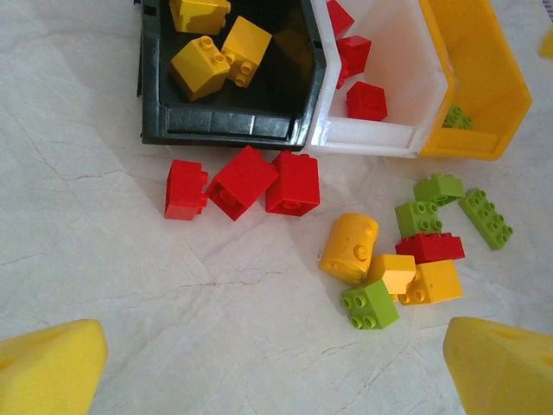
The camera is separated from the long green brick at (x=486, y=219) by 13.9in.
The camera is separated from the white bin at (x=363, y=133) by 11.1in.
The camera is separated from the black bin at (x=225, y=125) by 9.4in.
